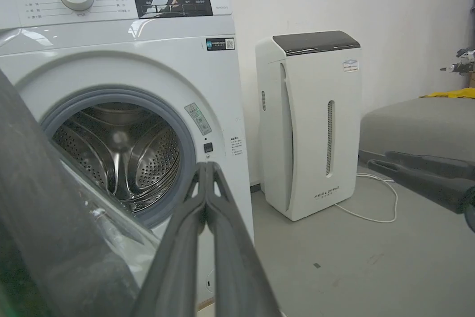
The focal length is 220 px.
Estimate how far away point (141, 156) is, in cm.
85.3
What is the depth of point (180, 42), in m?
0.44
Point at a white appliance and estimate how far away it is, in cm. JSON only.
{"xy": [307, 62], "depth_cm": 74.7}
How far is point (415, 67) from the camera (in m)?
1.46
